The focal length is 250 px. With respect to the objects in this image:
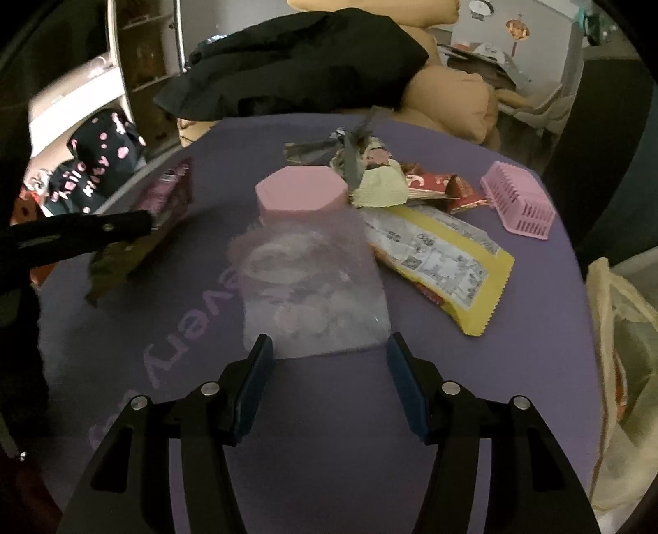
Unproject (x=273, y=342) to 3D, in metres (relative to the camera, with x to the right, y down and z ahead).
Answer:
(-0.029, 0.034, 0.128)

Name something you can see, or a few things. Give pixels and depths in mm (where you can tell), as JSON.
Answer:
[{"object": "small pink basket", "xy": [518, 199], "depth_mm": 166}, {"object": "clear plastic bag", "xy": [313, 284]}, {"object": "round purple worktop", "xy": [535, 329], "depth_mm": 127}, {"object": "pink jar", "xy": [300, 193], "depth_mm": 157}, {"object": "yellow wrapper", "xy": [444, 259], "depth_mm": 141}]

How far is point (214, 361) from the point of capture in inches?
4.79

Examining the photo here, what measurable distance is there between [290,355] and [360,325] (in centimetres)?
3.9

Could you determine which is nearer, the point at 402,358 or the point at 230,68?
the point at 402,358

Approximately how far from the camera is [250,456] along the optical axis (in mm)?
93

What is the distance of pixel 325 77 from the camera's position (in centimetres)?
33.6

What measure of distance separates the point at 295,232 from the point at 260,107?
13.26 inches

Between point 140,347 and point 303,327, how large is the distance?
0.106 meters

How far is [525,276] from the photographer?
6.04 inches

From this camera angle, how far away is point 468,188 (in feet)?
0.538

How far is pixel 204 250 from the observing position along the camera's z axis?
17.3 cm

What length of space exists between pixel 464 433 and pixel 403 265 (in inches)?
4.17

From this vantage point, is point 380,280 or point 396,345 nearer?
point 396,345

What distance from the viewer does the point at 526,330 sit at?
12.7 centimetres

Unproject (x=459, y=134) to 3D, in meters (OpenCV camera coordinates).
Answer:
(0.235, -0.259, 0.367)

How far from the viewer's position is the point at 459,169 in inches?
9.73

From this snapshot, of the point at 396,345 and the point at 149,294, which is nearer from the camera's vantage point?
the point at 396,345
